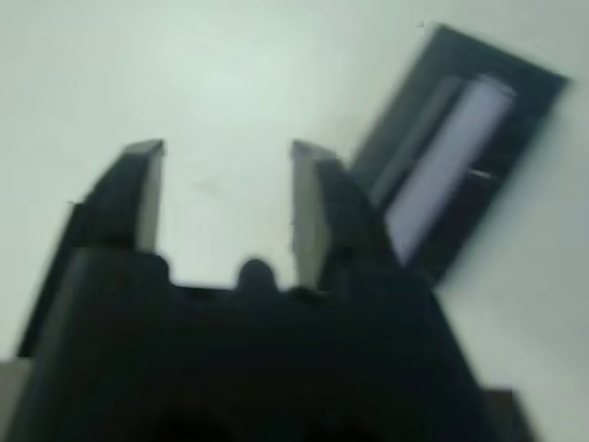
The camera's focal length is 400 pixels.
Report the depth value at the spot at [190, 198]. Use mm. 213
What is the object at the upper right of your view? It is a dark, rectangular object with a pale strip running along it, too blurry to identify for certain.
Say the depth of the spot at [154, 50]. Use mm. 219
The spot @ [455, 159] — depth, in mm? 172
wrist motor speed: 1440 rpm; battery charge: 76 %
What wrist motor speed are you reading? My wrist motor speed reads 1440 rpm.
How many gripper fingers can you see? Two fingers
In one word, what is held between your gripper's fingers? Nothing
